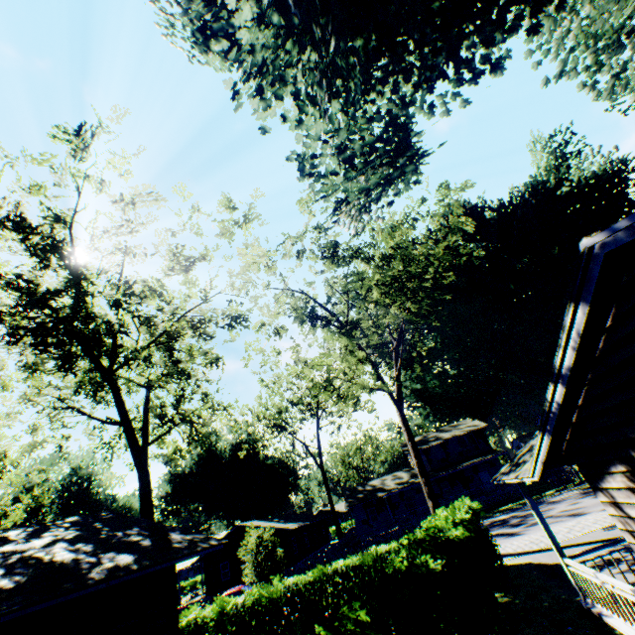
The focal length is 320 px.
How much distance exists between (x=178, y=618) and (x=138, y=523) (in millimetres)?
3414

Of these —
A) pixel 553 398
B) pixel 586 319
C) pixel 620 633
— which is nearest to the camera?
pixel 586 319

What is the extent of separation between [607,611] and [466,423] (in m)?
41.0

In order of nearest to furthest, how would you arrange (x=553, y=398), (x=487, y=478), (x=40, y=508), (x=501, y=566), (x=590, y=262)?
(x=590, y=262), (x=553, y=398), (x=501, y=566), (x=487, y=478), (x=40, y=508)

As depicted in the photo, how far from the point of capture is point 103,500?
3088 inches

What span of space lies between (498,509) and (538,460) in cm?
3180

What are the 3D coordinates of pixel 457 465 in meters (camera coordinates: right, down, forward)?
(16.93, 17.88, 38.28)

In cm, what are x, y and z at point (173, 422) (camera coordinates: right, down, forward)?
(-773, 560, 1700)

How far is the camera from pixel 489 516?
29.4 m

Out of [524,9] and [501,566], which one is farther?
[501,566]

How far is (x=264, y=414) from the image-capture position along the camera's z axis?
49688 millimetres

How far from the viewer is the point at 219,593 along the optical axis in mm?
31406

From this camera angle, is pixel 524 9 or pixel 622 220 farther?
pixel 524 9

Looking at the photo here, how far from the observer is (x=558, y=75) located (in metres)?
10.5

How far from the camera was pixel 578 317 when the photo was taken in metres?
4.17

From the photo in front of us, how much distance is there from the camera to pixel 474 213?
108ft

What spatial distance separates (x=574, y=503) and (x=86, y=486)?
308 ft

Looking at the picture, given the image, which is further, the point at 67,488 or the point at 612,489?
the point at 67,488

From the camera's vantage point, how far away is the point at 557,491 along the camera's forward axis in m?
28.7

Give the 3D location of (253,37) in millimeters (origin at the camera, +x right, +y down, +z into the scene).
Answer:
(-1083, -4742, 5371)

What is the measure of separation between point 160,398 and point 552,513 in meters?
28.2

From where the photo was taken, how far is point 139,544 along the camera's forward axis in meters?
7.91

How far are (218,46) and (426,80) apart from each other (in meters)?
4.53
